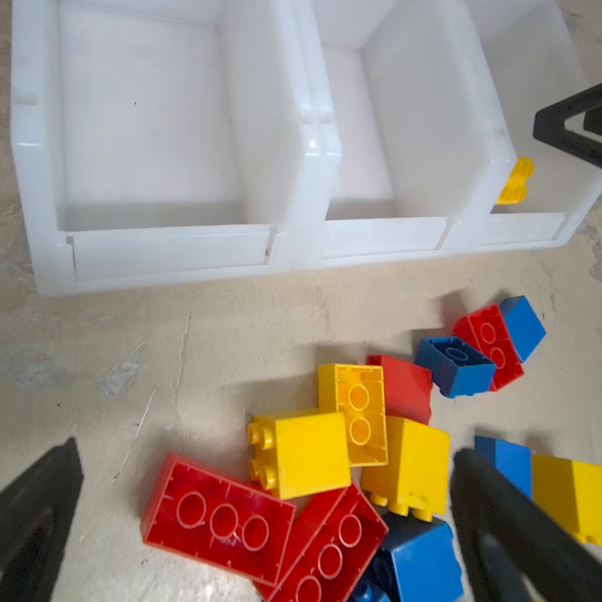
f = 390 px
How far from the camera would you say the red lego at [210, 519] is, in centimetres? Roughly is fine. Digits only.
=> 17
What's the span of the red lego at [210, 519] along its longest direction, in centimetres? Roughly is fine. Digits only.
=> 7
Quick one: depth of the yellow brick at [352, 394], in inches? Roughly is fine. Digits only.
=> 9
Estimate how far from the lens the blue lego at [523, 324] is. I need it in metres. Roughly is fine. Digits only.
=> 0.29
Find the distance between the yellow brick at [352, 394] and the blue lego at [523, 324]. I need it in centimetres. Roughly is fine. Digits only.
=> 16
